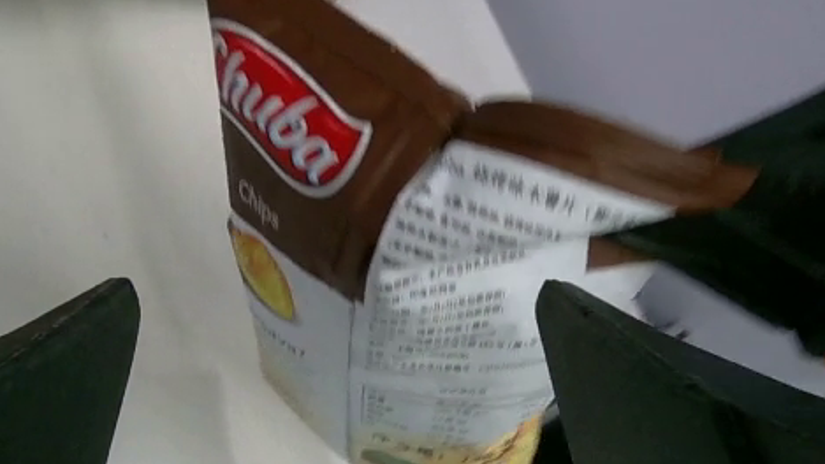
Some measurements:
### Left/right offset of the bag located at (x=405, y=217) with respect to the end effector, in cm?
Close to 1.7 centimetres to the right.

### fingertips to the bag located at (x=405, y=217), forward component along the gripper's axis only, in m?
Roughly 0.039 metres.

